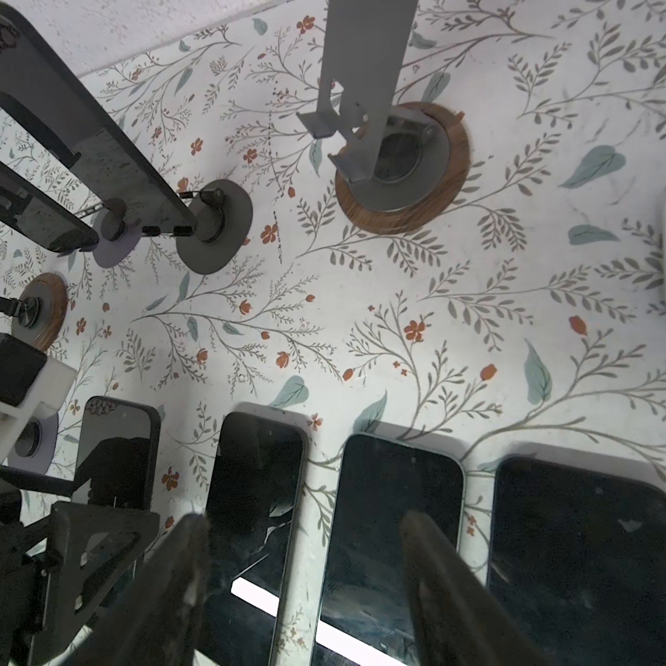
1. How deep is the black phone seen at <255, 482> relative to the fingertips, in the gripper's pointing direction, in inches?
around 4.7in
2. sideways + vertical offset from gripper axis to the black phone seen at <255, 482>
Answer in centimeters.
left: 3.2cm, down: 11.7cm
